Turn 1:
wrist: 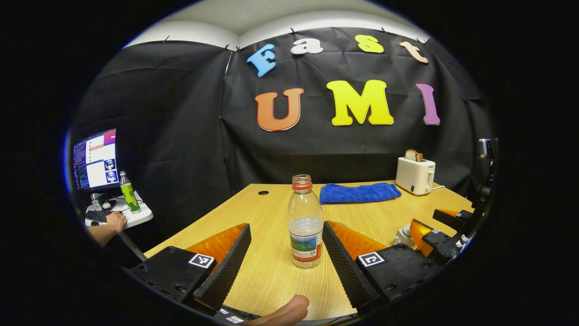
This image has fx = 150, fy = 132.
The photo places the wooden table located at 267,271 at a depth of 18.7 cm.
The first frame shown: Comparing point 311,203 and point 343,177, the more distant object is point 343,177.
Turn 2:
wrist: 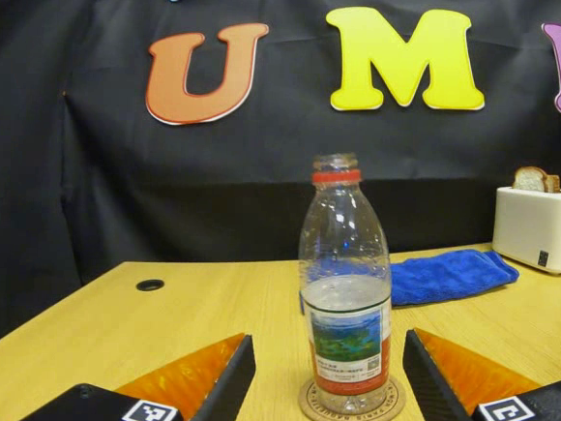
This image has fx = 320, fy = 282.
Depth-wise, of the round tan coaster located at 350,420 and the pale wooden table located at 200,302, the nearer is the round tan coaster.
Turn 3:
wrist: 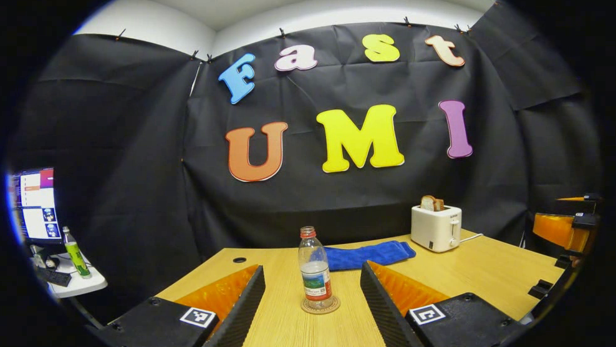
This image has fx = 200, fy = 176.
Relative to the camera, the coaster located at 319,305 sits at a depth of 30.0 cm.
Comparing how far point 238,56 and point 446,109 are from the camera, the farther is point 238,56.
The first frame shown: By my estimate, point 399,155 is 54.9 cm from the camera.
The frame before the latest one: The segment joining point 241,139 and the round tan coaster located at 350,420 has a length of 52.5 cm.
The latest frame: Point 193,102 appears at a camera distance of 82.4 cm.
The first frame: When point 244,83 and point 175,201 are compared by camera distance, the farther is point 244,83.
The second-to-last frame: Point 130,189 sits 59.1 cm from the camera.
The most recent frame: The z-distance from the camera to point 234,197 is 74.9 cm.
